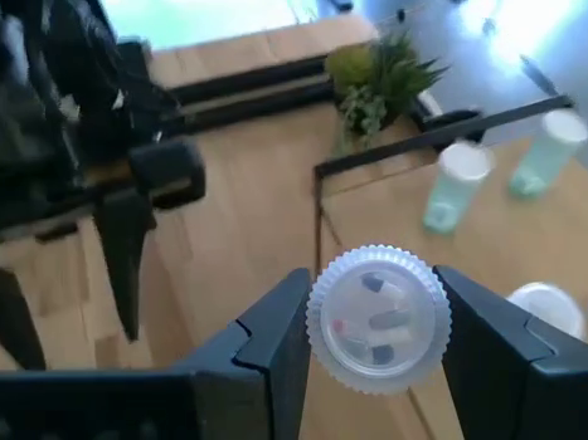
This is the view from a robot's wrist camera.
Before I do anything, I need to know how wide the light blue bottle @ [563, 137] is. No need to be exact. Answer in a sentence. The light blue bottle @ [563, 137] is roughly 24 mm across.
How far away does the light blue bottle @ [563, 137] sit from the point where this was shot? No need to be exact. Answer in a sentence. The light blue bottle @ [563, 137] lies at roughly 235 mm from the camera.
Looking at this picture, how long is the light blue bottle @ [563, 137]? No need to be exact. Answer in a sentence. Judging from the image, the light blue bottle @ [563, 137] is about 64 mm long.
